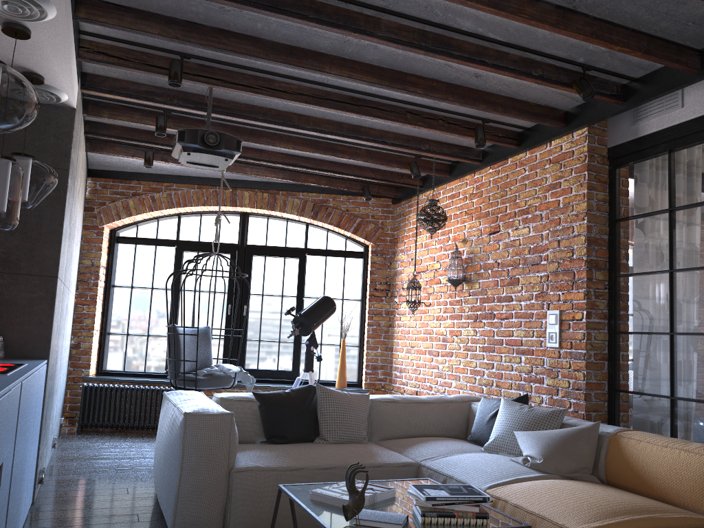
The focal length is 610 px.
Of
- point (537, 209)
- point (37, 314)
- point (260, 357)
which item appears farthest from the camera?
point (260, 357)

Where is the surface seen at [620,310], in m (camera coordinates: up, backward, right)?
(-0.28, -4.00, 1.76)

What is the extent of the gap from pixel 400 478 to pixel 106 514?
5.51 ft

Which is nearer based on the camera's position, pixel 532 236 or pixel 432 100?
pixel 432 100

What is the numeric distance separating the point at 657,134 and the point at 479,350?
215 cm

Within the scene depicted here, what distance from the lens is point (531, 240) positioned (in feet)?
15.0

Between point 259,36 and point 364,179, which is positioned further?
point 364,179

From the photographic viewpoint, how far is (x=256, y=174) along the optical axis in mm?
6041

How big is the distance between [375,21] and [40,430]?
302cm

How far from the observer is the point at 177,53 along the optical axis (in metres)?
3.67

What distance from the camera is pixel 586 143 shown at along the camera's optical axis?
4.15 metres

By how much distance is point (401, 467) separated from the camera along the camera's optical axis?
11.6ft

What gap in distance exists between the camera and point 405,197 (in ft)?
21.3

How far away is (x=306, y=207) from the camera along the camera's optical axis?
22.1 feet

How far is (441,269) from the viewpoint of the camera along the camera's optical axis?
19.0 feet

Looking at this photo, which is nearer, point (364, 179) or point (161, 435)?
point (161, 435)

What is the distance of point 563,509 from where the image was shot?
2.62m

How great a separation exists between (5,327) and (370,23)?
2.72 metres

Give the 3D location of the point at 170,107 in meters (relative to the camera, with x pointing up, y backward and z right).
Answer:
(1.13, -4.29, -1.28)

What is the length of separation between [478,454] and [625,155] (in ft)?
7.18

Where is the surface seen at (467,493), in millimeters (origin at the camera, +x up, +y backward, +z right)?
(-855, -2306, 436)

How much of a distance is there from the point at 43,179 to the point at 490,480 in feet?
9.24

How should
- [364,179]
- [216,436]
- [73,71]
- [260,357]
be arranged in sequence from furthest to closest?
1. [260,357]
2. [364,179]
3. [73,71]
4. [216,436]
